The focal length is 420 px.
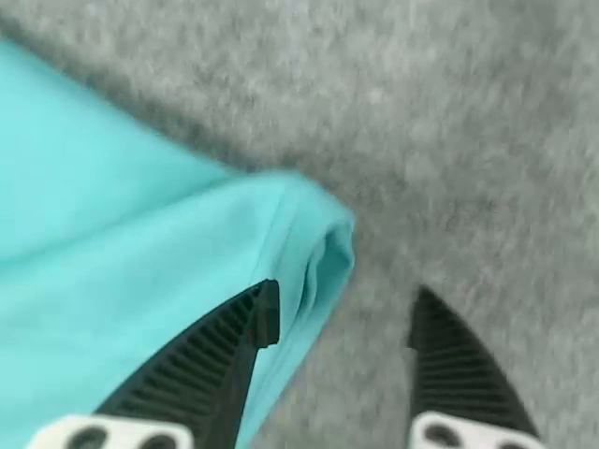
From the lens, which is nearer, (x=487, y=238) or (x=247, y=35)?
(x=247, y=35)

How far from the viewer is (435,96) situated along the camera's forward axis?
167 mm

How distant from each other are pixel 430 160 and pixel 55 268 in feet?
0.478

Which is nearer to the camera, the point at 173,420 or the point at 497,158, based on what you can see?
the point at 173,420

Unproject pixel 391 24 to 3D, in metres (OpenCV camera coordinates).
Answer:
(0.032, -0.076, 0.160)

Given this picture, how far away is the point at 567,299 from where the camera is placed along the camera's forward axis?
0.192m

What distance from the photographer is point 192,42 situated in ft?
0.505

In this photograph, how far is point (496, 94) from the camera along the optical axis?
0.170m

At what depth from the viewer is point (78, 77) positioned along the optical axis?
5.98 inches

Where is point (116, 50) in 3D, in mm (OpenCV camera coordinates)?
(-69, -62, 152)

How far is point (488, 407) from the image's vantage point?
82mm

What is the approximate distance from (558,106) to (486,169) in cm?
3.9

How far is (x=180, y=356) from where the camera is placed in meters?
0.094

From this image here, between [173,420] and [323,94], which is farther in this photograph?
[323,94]

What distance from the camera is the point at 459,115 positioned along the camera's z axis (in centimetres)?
17.0

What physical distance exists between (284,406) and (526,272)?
0.122 m

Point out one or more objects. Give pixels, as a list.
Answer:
- teal shirt [112, 262]

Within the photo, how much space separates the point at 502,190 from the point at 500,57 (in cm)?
5.3
